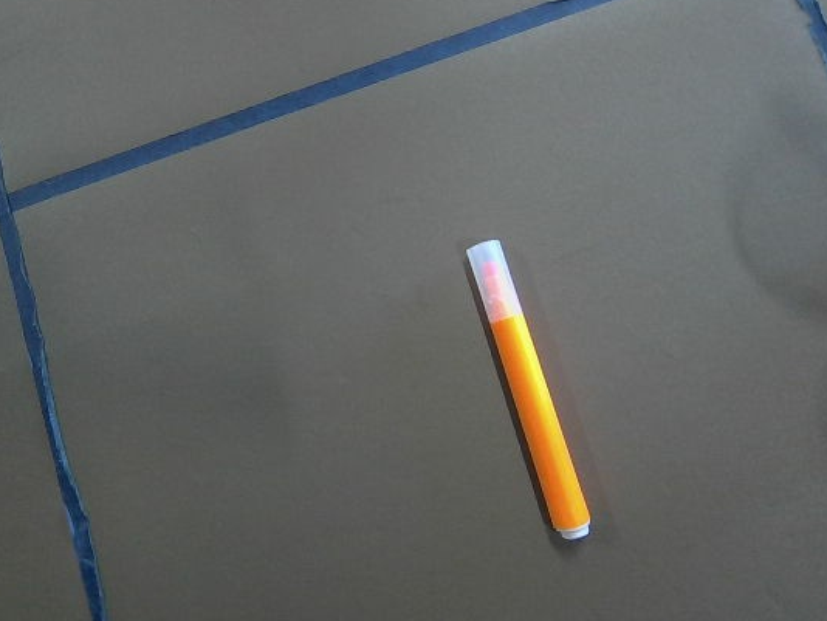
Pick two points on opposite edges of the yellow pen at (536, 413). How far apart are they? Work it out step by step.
Actual size ≈ 13.4 cm
Endpoints: (480, 243), (577, 537)
Apparent size = sqrt((577 - 480)^2 + (537 - 243)^2) = 310 px
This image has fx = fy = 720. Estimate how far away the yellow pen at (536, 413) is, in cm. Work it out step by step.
Depth = focal length * actual size / apparent size = 720 * 13.4 / 310 = 31.1 cm
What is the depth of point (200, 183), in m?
0.358
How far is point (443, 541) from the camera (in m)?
0.322
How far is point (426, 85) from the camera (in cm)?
35.1
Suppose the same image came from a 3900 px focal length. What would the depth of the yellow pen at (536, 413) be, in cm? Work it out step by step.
Depth = focal length * actual size / apparent size = 3900 * 13.4 / 310 = 168.6 cm
